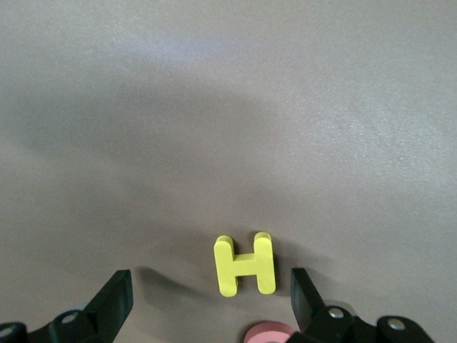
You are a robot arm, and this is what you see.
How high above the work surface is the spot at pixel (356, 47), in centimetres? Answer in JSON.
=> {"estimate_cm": 0.0}
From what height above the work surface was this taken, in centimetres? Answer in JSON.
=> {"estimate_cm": 13.8}
